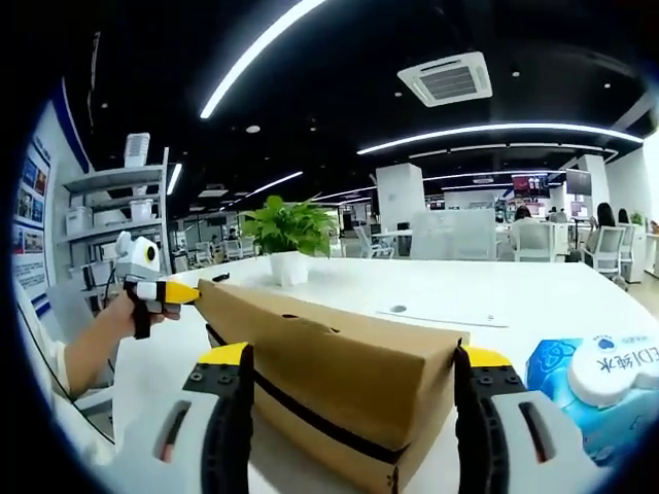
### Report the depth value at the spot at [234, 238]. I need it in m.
about 5.24 metres

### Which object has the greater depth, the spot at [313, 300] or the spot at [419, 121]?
the spot at [419, 121]

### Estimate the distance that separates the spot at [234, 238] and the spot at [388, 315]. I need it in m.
about 5.71 metres

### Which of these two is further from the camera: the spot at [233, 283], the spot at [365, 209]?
the spot at [365, 209]

